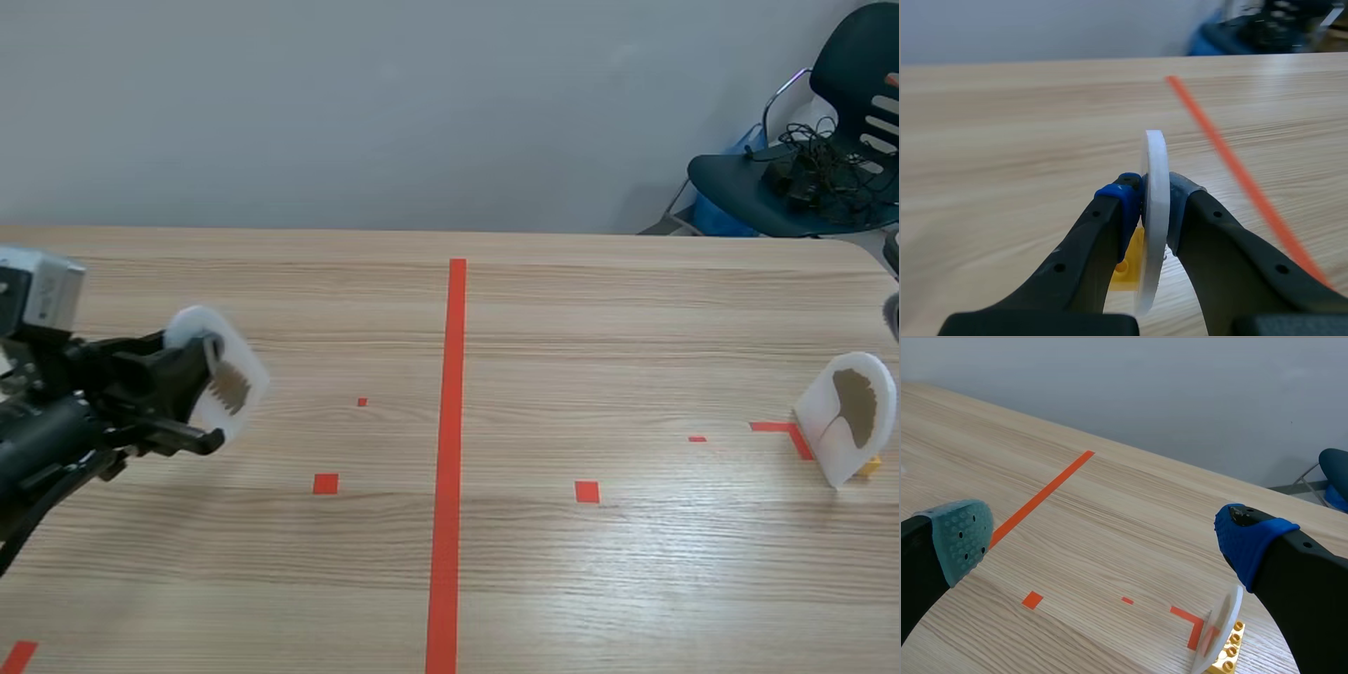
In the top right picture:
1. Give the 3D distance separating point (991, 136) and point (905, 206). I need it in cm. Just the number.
10.4
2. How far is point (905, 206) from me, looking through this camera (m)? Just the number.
0.235
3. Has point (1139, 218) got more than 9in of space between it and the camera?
Nope.
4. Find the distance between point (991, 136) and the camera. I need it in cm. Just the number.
30.1
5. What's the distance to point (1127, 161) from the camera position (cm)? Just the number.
30.4
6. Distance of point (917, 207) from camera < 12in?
Yep.
